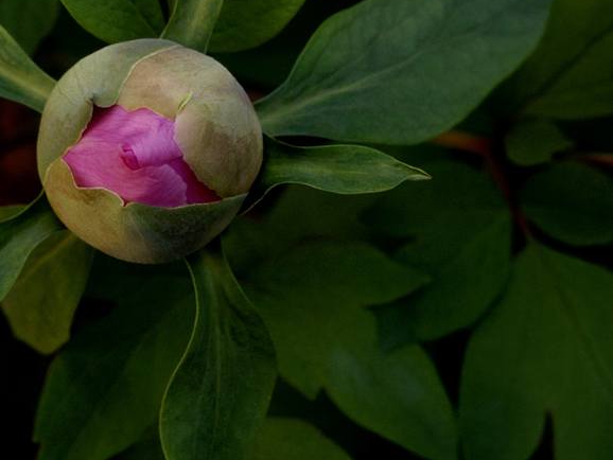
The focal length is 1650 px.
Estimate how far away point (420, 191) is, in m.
0.35
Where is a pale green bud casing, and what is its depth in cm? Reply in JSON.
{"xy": [196, 137], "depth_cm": 25.7}
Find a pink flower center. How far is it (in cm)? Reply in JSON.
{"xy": [135, 159], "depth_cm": 25.1}
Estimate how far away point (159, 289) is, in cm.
33.9
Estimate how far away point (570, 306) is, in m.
0.35
